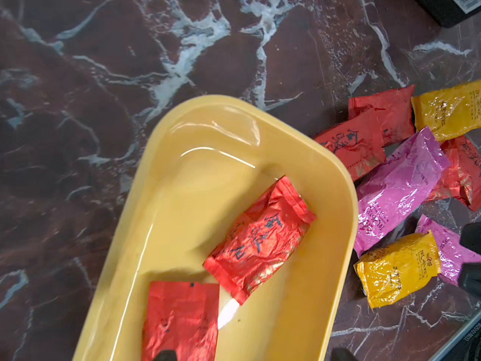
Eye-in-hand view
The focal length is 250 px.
**Looking at this image, which object is farther from the gripper's fingertips: the pink sachet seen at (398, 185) or the orange-yellow tea bag seen at (460, 109)?**
the orange-yellow tea bag

**On screen, must the red tea bag seen at (180, 329) move down or up to reach the orange-yellow tea bag seen at (460, 109)?**
up

**If the gripper wants to line up with the red tea bag seen at (180, 329), which way should it move laterally?**
left

